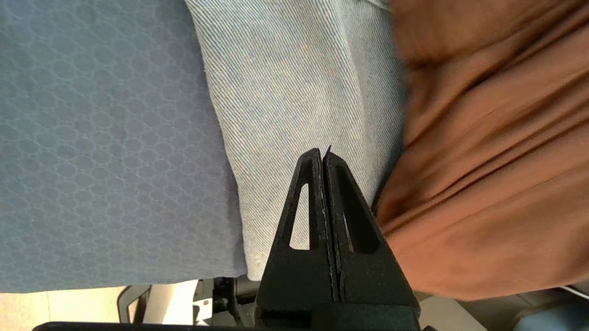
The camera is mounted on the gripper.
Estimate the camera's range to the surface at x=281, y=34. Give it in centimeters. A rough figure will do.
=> 13
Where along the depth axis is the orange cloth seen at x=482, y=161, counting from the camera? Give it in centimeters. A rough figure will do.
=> 16
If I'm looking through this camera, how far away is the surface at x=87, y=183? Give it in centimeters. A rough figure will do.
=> 14
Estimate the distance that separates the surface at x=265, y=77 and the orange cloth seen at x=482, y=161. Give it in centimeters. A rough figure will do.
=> 12
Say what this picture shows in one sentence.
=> A black two-fingered gripper is held over a light denim-like fabric, with a patterned blue-grey fabric to its left and a rusty-orange cloth to its right.
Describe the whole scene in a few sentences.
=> Three fabrics lie side by side: a blue-grey one with a honeycomb-like pattern on the left, a light denim-like one in the middle, and a rumpled rusty-orange one on the right. A black gripper with two tapered fingers reaches in from the bottom edge, over the denim-like fabric. Below the fabrics, part of a pale surface and some dark and light objects can be seen.
